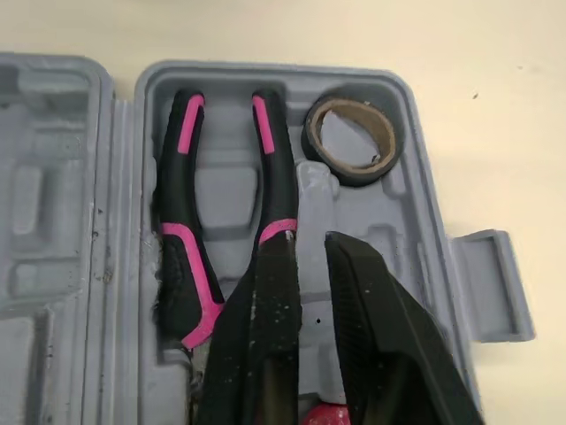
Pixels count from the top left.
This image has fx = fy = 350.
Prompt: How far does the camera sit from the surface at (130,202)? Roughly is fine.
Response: 5 inches

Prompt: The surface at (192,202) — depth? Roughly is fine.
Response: 5 inches

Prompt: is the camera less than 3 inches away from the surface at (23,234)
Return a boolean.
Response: false

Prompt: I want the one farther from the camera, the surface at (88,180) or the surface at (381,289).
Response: the surface at (88,180)

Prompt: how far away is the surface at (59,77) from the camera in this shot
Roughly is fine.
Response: 5 inches

